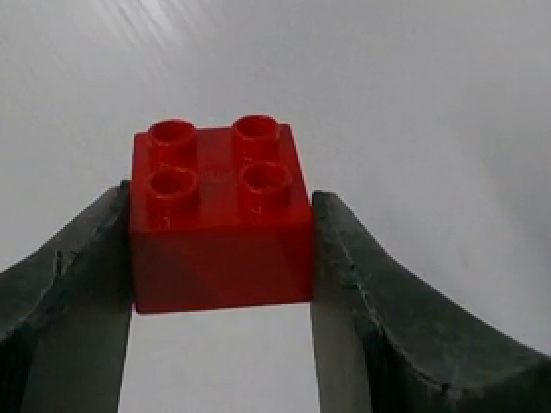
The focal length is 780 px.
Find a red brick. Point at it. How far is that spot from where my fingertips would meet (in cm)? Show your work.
Where the fingertips would meet: at (223, 207), depth ≈ 14.9 cm
Red brick: at (220, 210), depth ≈ 13.2 cm
Forward = object depth − fingertip depth = 13.2 − 14.9 = -1.7 cm
Right of the fingertips ≈ 0.0 cm
Down from the fingertips ≈ -0.2 cm
Distance = √(forward² + right² + down²) = √((-1.7)² + 0.0² + (-0.2)²) = 1.7 cm
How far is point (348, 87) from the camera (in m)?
0.298
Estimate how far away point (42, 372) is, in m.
0.081
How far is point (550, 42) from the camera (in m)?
0.278
